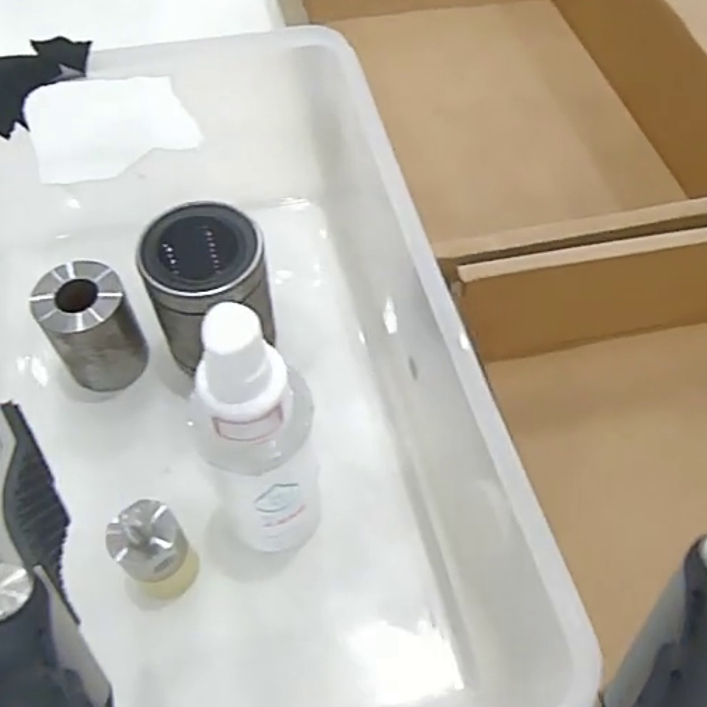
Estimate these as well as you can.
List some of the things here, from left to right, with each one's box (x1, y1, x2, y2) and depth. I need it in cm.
black metal cylinder: [29, 260, 149, 391]; 29.6 cm
black metal cylinder: [137, 202, 275, 373]; 29.6 cm
clear plastic bottle: [192, 303, 320, 553]; 19.1 cm

